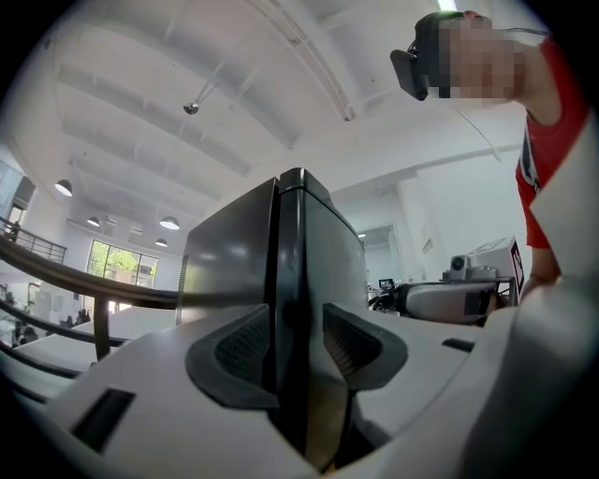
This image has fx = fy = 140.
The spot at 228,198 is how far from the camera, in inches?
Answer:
about 147.3 in
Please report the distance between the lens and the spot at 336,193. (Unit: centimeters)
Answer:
about 170.7 cm
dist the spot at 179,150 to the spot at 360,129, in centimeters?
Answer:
about 370.3 cm
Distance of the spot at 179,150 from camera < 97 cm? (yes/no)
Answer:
no
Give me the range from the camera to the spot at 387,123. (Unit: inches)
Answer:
about 55.9 in
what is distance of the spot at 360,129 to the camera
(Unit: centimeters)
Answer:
about 166.7 cm
